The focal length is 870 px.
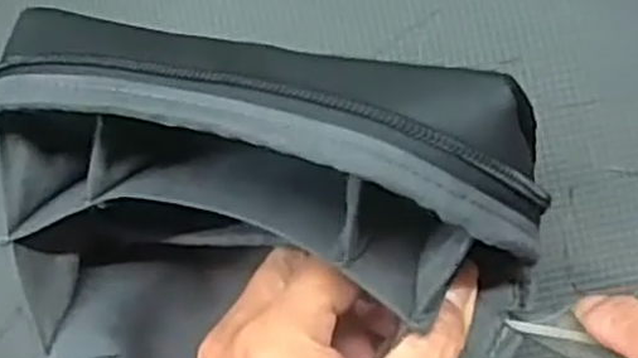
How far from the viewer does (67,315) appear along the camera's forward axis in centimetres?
28.9

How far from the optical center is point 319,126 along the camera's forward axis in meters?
0.216

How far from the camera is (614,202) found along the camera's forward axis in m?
0.350

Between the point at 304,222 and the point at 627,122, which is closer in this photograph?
the point at 304,222

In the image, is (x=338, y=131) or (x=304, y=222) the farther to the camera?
(x=304, y=222)

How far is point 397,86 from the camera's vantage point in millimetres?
223

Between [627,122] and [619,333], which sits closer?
[619,333]

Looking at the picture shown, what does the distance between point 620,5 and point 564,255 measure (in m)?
0.100

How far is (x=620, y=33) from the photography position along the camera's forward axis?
346 millimetres

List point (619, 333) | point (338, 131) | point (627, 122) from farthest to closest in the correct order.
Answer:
point (627, 122) → point (619, 333) → point (338, 131)

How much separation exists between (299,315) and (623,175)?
0.554 ft

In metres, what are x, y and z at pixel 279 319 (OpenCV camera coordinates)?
(-0.011, 0.039, 0.240)

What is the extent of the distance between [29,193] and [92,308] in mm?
45

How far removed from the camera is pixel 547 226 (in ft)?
1.153

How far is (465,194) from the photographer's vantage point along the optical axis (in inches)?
8.61

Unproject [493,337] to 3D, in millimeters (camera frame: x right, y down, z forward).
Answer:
(53, 48, 270)

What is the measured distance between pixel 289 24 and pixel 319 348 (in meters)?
0.166

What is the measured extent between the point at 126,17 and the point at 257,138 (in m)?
0.185

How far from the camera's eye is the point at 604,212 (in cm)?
35.0

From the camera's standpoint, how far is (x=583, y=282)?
35.2 cm

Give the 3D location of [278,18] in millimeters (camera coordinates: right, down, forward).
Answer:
(-17, -67, 362)

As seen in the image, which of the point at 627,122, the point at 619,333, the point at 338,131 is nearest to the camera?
the point at 338,131
